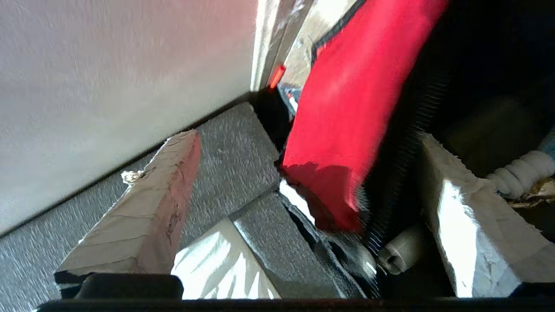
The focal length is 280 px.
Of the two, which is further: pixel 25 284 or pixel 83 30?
pixel 25 284

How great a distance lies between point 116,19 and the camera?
22.3 centimetres

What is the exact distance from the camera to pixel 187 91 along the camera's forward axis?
0.491m

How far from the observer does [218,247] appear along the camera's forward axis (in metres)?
0.796

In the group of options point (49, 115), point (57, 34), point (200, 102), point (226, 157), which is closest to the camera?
point (57, 34)

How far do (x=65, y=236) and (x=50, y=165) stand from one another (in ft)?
1.240

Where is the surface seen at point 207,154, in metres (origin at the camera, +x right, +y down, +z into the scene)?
(-0.192, -0.010, 0.745)

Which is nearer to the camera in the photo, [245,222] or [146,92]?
[146,92]

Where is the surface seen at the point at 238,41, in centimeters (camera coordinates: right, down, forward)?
(-6.1, -17.2, 41.1)

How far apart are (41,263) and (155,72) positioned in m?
0.690

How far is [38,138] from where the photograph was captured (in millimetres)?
334

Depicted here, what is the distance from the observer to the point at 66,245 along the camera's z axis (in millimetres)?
711

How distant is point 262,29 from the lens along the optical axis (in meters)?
0.396

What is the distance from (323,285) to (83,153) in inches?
27.48

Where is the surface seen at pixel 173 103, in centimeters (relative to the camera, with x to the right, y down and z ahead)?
(-19.2, -9.8, 50.4)

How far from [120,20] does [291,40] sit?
32.7 cm

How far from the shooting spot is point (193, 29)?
30.5 centimetres

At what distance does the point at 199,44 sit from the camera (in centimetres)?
34.9

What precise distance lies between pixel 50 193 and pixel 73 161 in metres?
0.183

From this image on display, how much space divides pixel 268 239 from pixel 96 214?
0.458m

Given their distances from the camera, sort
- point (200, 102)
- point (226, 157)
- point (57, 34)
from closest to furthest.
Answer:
point (57, 34) → point (200, 102) → point (226, 157)

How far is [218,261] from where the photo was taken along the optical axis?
795mm

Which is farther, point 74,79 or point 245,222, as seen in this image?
point 245,222
